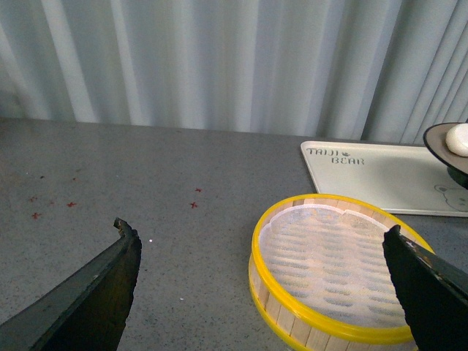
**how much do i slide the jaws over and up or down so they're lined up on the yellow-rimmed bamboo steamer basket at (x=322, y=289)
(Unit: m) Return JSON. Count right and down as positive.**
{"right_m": 0.096, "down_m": 0.211}

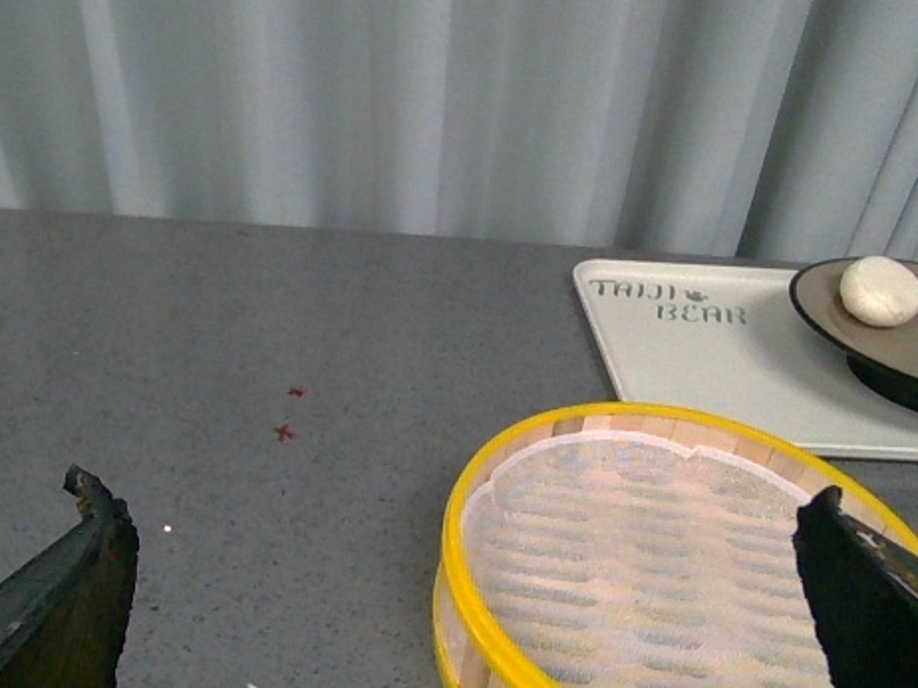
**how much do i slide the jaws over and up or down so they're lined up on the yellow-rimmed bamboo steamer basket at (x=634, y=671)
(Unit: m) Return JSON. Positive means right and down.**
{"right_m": 0.097, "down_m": 0.213}

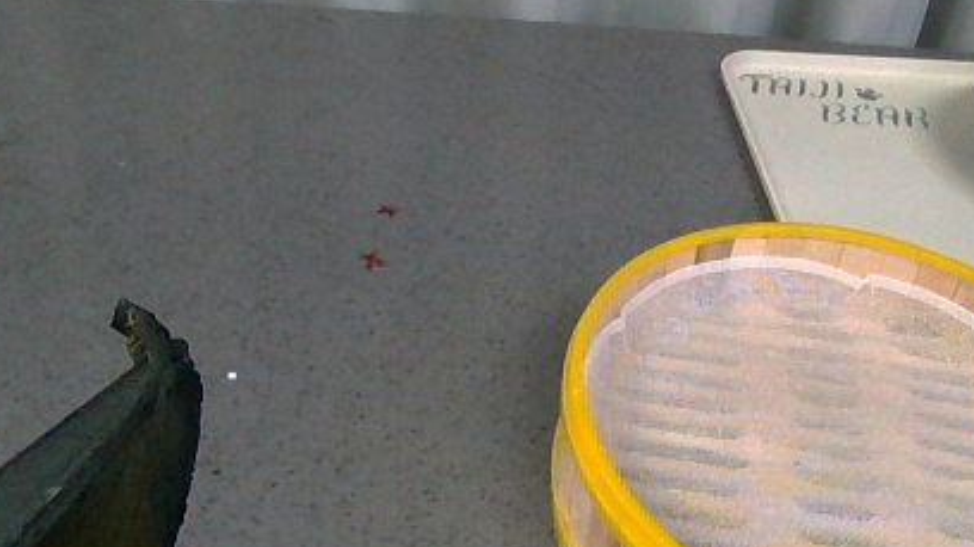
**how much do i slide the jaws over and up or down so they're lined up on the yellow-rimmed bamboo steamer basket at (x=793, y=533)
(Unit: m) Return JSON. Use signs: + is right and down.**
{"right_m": 0.096, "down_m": 0.211}

